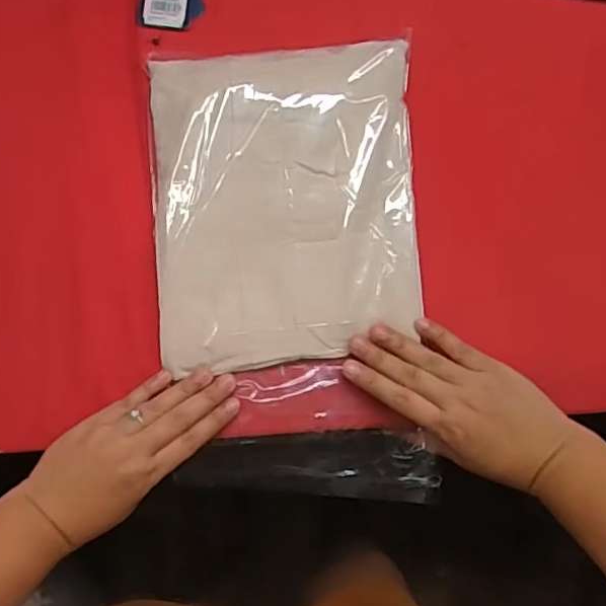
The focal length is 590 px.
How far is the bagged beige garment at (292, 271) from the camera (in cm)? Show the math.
Opposite edges: (272, 51), (307, 494)
True size ≈ 36.5 cm
Apparent size = √((307 - 272)² + (494 - 51)²) = 444 px
Distance from the camera = focal length × true size / apparent size = 590 × 36.5 / 444 = 48.5 cm
